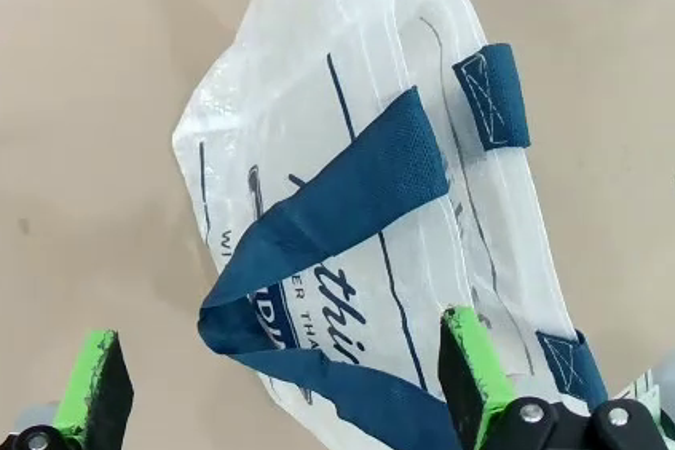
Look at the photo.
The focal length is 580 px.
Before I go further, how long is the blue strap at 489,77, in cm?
3.5 cm
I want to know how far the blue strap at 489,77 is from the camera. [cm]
19.1 cm
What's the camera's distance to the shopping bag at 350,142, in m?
0.224 m
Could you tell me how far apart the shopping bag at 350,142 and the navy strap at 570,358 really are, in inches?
4.9 in
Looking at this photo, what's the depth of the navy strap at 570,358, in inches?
8.1 in
